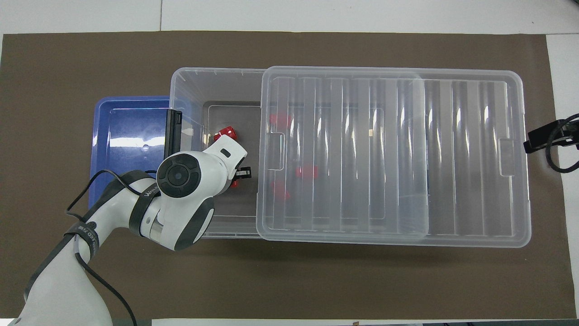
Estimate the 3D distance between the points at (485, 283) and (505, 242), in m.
0.24
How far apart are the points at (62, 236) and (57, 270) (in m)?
0.54
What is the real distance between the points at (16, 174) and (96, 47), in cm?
41.4
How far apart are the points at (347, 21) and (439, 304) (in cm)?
82.2
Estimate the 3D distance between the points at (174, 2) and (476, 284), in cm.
114.9
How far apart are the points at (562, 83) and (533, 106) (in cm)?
10.8
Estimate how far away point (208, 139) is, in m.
0.86
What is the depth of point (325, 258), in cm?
83.0
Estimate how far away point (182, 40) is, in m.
0.89
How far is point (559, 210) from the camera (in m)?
0.84
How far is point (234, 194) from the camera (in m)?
0.84
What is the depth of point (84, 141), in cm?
86.1
